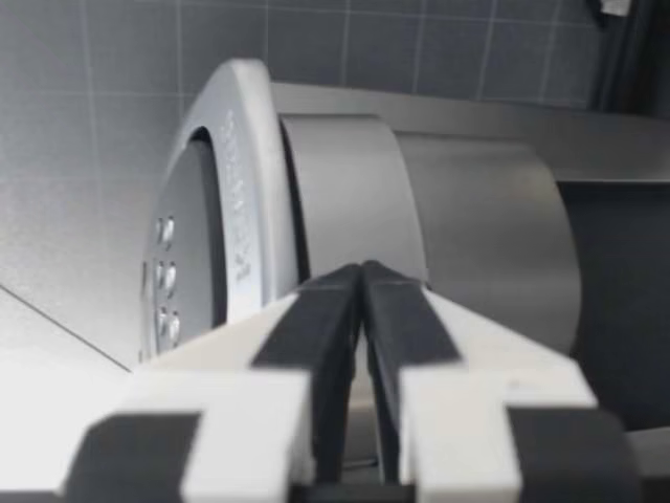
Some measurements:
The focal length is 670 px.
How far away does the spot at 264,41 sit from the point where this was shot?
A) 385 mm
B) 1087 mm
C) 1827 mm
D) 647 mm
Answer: A)
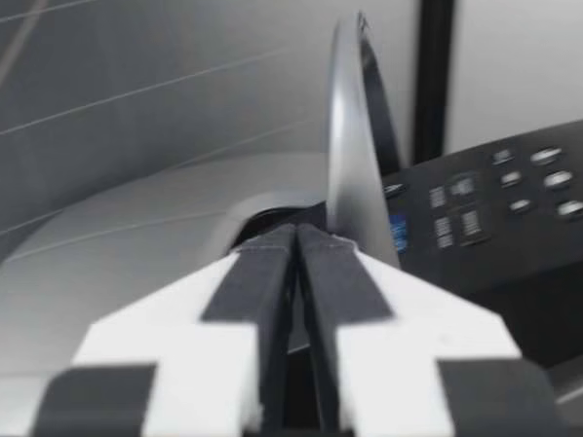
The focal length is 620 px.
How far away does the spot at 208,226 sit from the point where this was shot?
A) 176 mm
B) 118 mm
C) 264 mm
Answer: C)
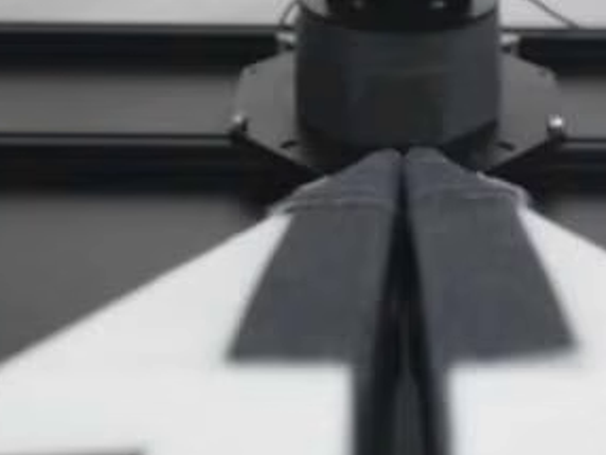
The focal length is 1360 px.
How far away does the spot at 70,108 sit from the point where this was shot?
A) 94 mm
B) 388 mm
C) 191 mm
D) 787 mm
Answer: D)
